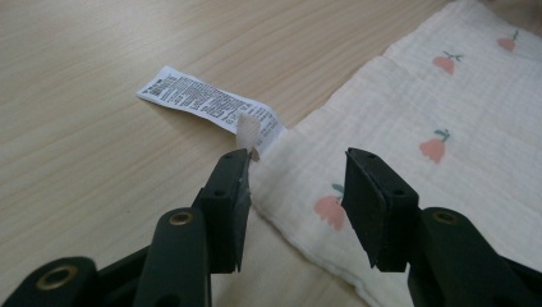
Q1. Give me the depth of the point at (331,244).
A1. 13.5 centimetres

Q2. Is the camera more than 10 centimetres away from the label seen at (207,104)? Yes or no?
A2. yes

